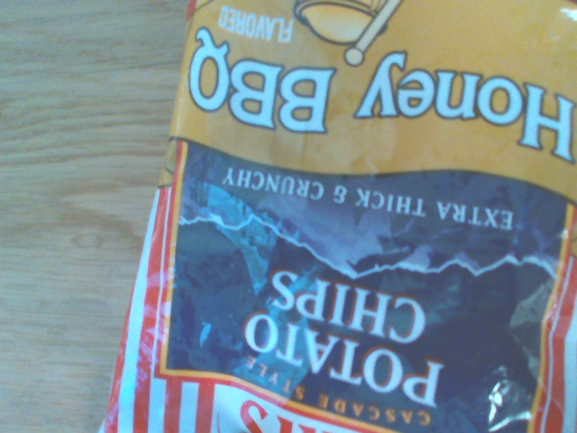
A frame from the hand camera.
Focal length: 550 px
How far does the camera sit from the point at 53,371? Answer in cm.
16.3 cm
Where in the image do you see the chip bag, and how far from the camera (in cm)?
361,270, 12.4 cm
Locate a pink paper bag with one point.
This photo doesn't show any pink paper bag.
